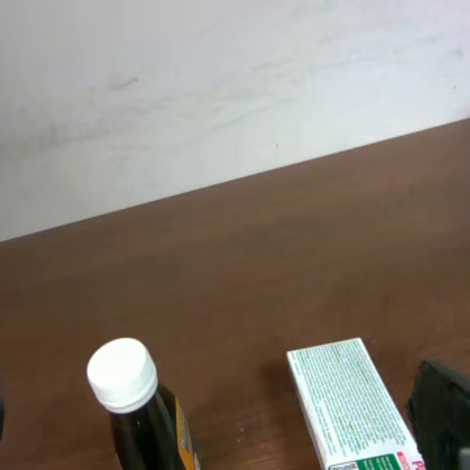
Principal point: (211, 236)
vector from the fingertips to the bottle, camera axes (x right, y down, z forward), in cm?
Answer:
[-2.5, 5.6, 9.1]
